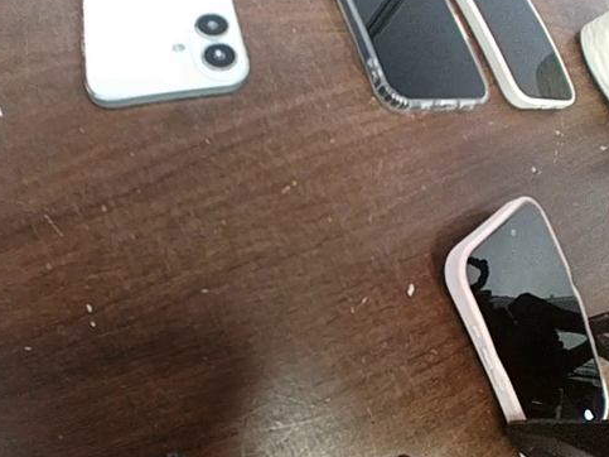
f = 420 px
How far back from the lens is the surface at (357, 418)?
Options: 16 centimeters | 8 centimeters | 62 centimeters | 32 centimeters
16 centimeters

how far away is the surface at (300, 337) from the camera in this shot
Options: 8 centimeters | 16 centimeters
16 centimeters

I'd like the distance from the camera to the surface at (62, 13).
Options: 24 centimeters | 11 centimeters | 35 centimeters | 16 centimeters
16 centimeters

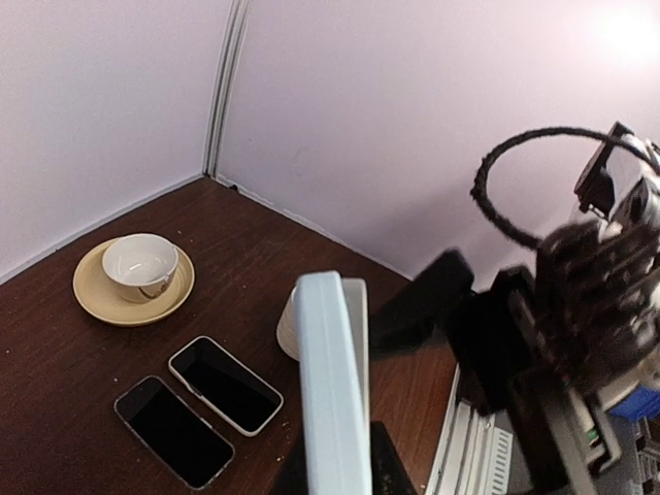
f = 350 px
How far back from the lens is the surface at (466, 17)?
Options: 35 centimeters | 25 centimeters | 50 centimeters
50 centimeters

how far away is the surface at (161, 305) from the camera in this shot
Options: 32 centimeters | 47 centimeters
47 centimeters

I'd like the distance from the camera to the surface at (83, 42).
Options: 269 centimeters | 72 centimeters | 38 centimeters | 140 centimeters
38 centimeters

